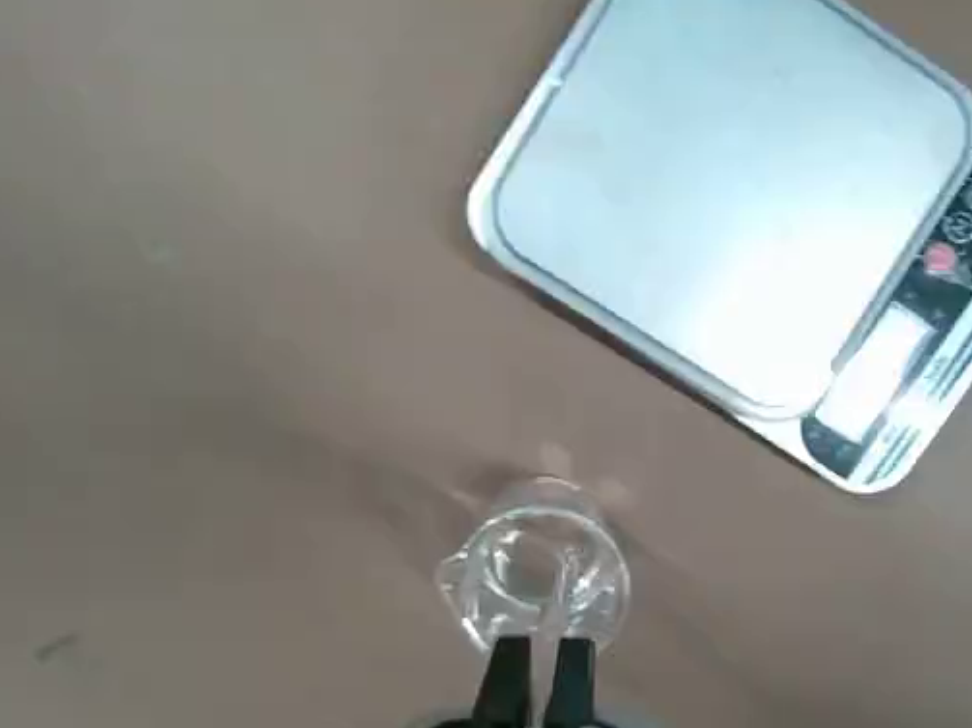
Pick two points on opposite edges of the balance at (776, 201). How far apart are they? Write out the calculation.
Actual span ≈ 14.4 cm
Edges: (666, 371), (886, 33)
Span in pixels = √((886 − 666)² + (371 − 33)²) = 403 px
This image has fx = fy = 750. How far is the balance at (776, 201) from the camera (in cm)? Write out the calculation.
Depth = focal length × actual span ÷ span in pixels = 750 × 14.4 ÷ 403 = 26.8 cm
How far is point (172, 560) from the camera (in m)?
0.316
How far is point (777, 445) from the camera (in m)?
0.297
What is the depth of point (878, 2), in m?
0.298
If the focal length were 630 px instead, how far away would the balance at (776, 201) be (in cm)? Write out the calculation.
Depth = focal length × actual span ÷ span in pixels = 630 × 14.4 ÷ 403 = 22.5 cm
